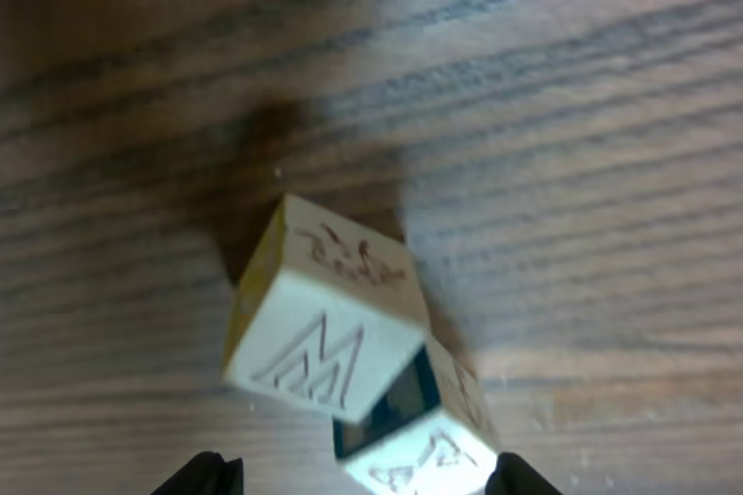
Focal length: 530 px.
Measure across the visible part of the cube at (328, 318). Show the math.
Real size ~ 4.0 cm
Edge pixels: (291, 402), (368, 228)
Size in pixels = sqrt((368 - 291)**2 + (402 - 228)**2) = 190 px
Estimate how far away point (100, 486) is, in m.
0.168
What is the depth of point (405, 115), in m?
0.104
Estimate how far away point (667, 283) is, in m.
0.133
